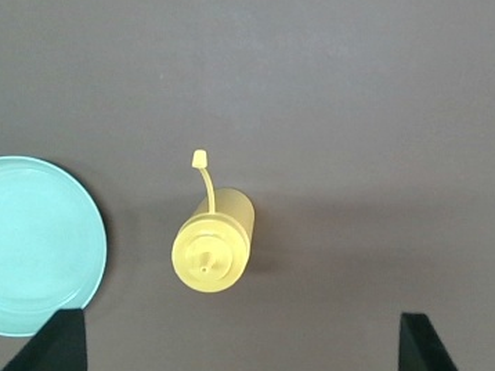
**Please say if the yellow squeeze bottle is on the left or right of the tool.
A) right B) left**
B) left

**Along the direction of approach, how far does the yellow squeeze bottle lie ahead of the tips?
A) 0.259 m B) 1.000 m C) 0.637 m D) 0.406 m**
A) 0.259 m

